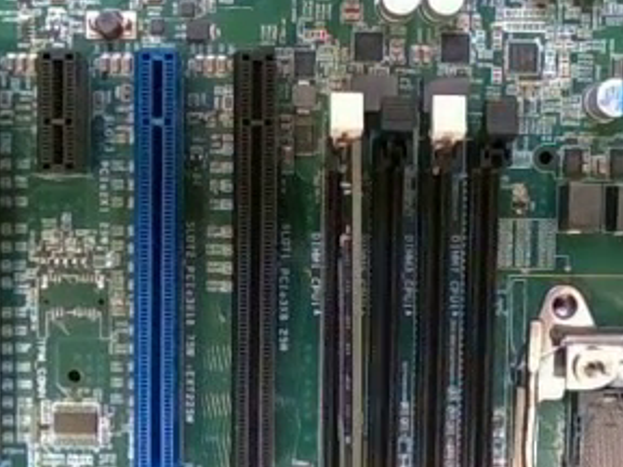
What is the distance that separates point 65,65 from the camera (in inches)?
6.87

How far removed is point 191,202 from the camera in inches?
7.30

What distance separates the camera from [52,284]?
185mm

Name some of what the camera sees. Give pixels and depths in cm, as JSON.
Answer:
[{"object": "motherboard", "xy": [94, 273], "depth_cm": 18.5}]

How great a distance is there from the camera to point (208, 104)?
186 mm

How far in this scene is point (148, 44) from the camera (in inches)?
7.27

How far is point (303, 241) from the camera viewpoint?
0.186 meters

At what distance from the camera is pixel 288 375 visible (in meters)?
0.187

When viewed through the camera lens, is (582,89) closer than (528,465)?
No

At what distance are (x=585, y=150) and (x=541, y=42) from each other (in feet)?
0.083

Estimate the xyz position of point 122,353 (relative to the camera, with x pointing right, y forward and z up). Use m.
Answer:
(-0.042, 0.186, -0.027)

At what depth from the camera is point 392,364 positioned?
0.608 feet

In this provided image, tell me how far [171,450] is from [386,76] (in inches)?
3.60

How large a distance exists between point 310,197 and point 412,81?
0.110 feet

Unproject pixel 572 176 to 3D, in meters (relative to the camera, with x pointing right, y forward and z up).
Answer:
(0.057, 0.187, 0.012)

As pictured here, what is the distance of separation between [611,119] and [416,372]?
0.223ft
